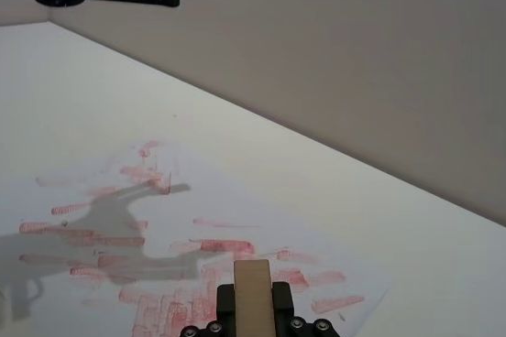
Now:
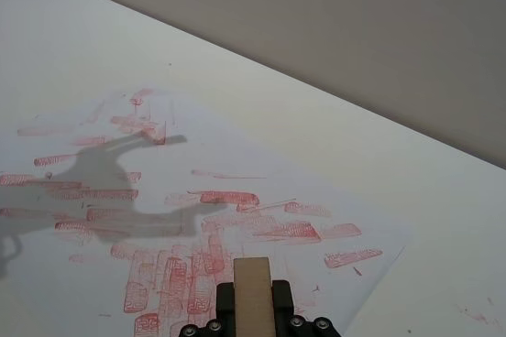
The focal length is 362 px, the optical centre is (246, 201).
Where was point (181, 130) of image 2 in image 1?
[185, 179]
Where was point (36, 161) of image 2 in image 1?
[53, 210]
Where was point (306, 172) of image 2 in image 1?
[298, 221]
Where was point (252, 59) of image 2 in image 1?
[251, 110]
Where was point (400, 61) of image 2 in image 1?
[384, 118]
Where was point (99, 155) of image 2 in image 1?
[110, 204]
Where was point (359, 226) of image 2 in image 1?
[345, 273]
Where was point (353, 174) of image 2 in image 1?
[341, 223]
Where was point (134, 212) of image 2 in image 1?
[141, 257]
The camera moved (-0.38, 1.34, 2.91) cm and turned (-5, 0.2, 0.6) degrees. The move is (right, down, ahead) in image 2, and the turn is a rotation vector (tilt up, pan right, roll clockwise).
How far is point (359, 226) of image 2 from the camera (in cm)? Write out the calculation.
In image 1: (345, 273)
Lens distortion: small
With the camera's turn undone = (345, 273) rotated by (5, -0.2, -0.6) degrees = (343, 240)
Disparity in x = 343 - 359 = -16 px
Pixels from centre = 343 - 246 = 97 px
Depth = (focal length * move right - pixels from centre * move ahead) / disparity = (362 * (-0.38) - 97 * 2.91) / (-16) = (-137.56 - 282.27) / (-16) = -419.83 / (-16) = 26.2 cm
